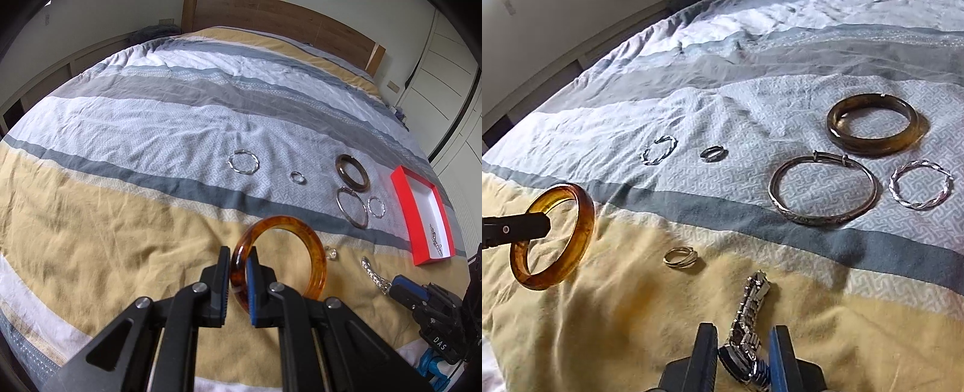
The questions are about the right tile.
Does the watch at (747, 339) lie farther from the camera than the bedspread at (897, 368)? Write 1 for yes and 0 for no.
1
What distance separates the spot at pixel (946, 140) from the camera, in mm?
It's about 196 millimeters away.
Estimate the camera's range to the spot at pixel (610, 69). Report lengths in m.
Depth: 0.804 meters.
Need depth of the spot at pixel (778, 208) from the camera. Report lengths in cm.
20.6 centimeters or so.
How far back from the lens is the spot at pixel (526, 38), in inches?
It's roughly 48.7 inches from the lens.
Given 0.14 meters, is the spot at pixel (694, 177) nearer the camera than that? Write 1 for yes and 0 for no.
0
